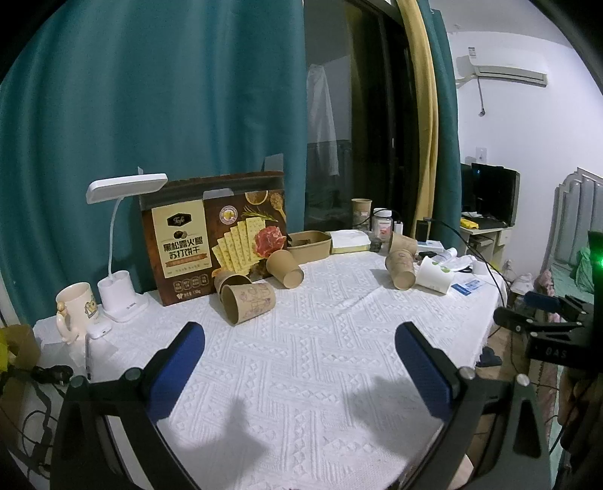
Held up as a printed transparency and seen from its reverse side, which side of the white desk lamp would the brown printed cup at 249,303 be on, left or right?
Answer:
left
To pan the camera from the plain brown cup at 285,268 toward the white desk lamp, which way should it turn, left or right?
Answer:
left
